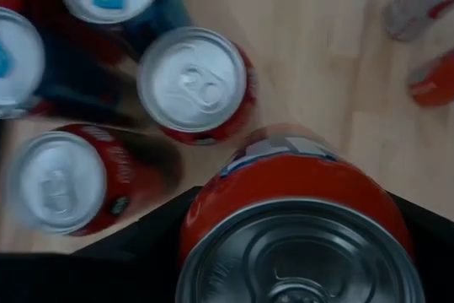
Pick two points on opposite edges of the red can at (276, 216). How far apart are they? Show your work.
Actual size: about 5.7 cm
Edges: (186, 216), (401, 216)
Size in the image = 401 - 186 = 215 px
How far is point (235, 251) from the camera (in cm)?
6.4
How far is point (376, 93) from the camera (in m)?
0.403
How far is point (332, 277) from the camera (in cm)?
6.5
